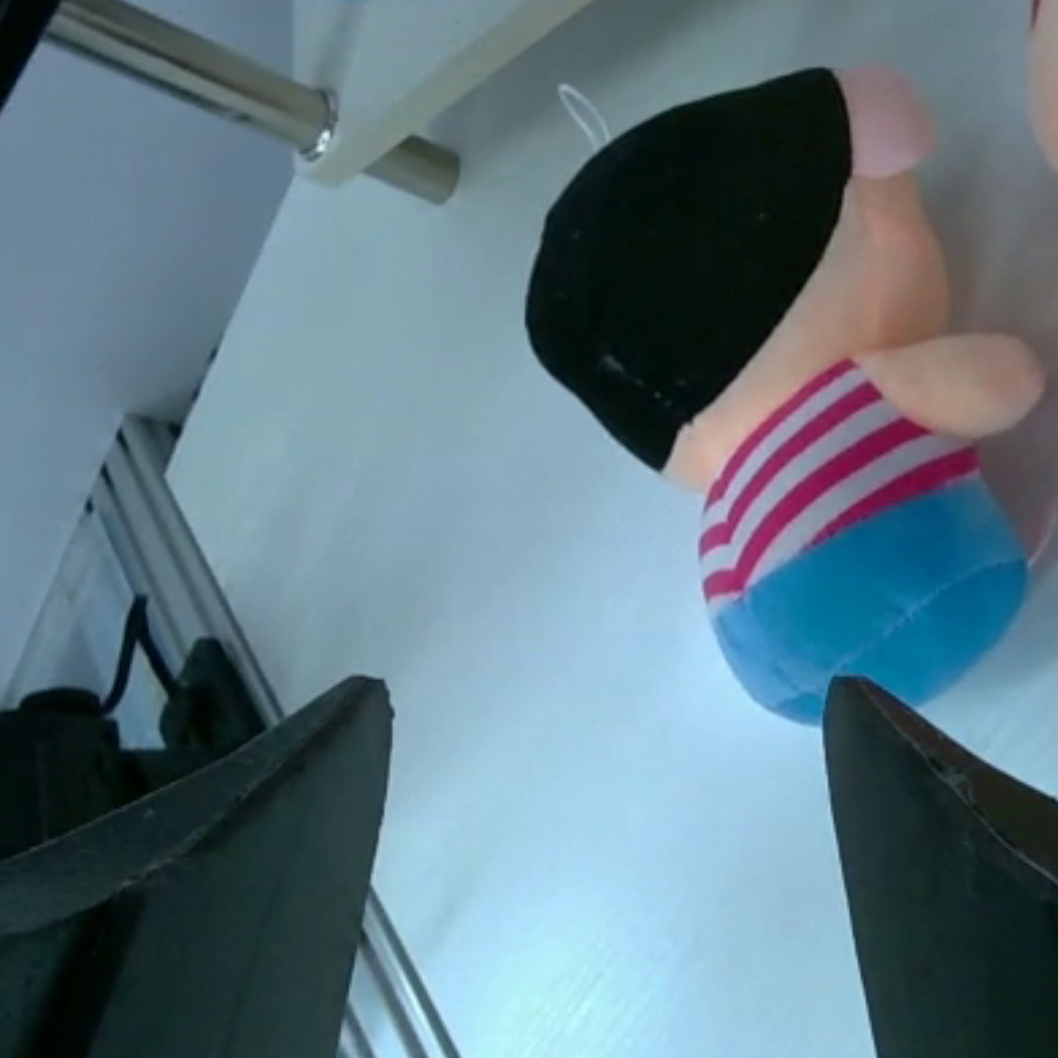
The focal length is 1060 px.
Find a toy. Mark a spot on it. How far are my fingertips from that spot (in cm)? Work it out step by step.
Where the fingertips would meet: at (606, 696), depth: about 14.9 cm
Toy: at (737, 301), depth: about 25.2 cm
Ahead = object depth - fingertip depth = 25.2 - 14.9 = 10.3 cm
Right of the fingertips: about 2.8 cm
Down from the fingertips: about -8.0 cm
Distance = sqrt(ahead^2 + right^2 + down^2) = sqrt(10.3^2 + 2.8^2 + (-8.0)^2) = 13.3 cm
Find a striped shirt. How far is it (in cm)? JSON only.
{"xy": [834, 461], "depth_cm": 24.4}
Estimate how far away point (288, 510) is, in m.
0.55
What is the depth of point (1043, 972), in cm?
7.3
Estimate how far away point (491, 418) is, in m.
0.45
